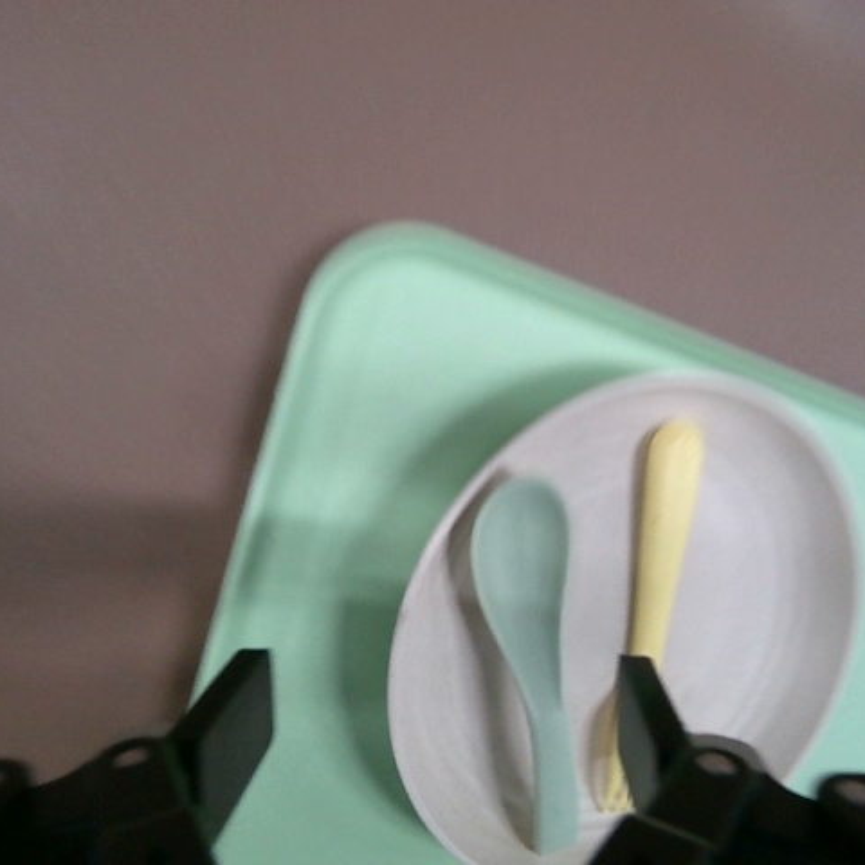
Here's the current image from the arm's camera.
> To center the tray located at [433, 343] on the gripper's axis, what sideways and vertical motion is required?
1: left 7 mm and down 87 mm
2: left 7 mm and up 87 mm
2
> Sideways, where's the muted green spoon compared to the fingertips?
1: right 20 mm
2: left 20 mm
1
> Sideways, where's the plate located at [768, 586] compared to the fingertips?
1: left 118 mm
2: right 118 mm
2
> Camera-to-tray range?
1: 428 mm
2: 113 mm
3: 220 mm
3
